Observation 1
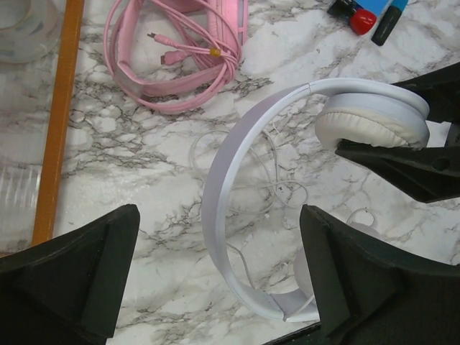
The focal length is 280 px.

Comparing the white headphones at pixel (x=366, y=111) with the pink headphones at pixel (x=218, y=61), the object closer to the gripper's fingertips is the white headphones.
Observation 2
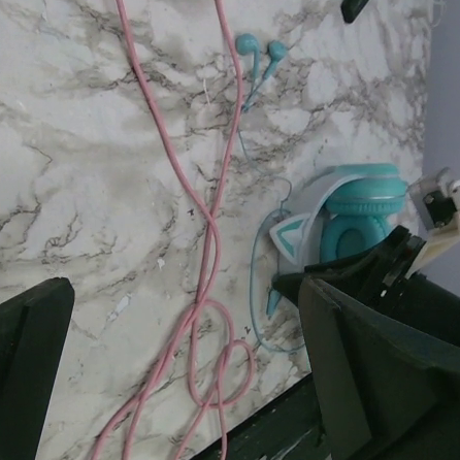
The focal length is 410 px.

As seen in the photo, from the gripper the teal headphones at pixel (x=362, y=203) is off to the right.
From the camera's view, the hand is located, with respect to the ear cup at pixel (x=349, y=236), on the left.
